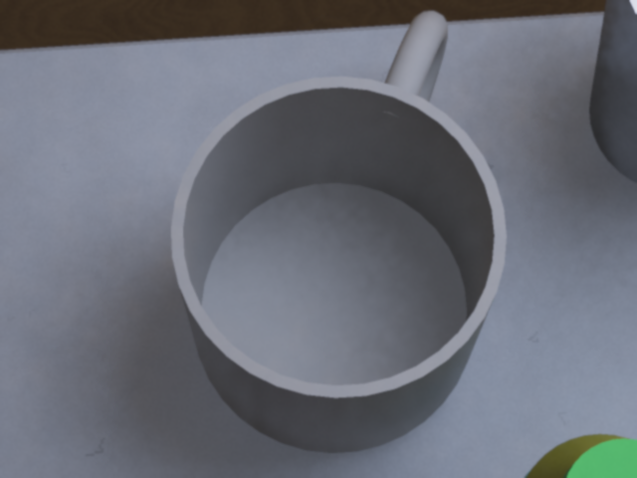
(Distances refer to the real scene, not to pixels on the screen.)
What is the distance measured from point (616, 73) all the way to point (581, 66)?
0.07m

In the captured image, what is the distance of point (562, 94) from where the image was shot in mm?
523

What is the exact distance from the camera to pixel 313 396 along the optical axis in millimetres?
415

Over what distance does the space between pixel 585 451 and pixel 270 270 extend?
0.13 m

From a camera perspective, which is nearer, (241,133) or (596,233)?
(241,133)

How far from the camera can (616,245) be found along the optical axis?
1.670 feet

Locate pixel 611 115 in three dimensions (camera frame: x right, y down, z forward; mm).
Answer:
(84, -35, 483)

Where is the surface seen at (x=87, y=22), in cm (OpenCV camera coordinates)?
(-11.6, -10.9, 85.1)

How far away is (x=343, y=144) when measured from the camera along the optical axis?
47.7cm

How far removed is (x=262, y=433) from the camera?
0.49m

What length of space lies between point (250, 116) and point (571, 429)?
0.14 m

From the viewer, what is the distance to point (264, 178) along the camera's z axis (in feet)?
1.60

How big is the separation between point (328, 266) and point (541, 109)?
0.08 meters

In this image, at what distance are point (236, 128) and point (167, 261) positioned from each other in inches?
3.25

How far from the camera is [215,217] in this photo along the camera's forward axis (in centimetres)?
47.7

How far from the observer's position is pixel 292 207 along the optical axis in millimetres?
508

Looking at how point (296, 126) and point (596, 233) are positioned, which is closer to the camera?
point (296, 126)

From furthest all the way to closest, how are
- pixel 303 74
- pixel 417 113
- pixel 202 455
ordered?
pixel 303 74 > pixel 202 455 > pixel 417 113

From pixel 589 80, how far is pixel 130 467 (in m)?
0.18

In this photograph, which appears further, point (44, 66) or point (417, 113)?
point (44, 66)

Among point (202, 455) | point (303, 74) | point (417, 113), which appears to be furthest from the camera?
point (303, 74)

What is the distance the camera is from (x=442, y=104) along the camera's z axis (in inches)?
20.54

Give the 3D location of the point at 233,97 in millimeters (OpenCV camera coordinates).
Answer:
(-26, -44, 522)
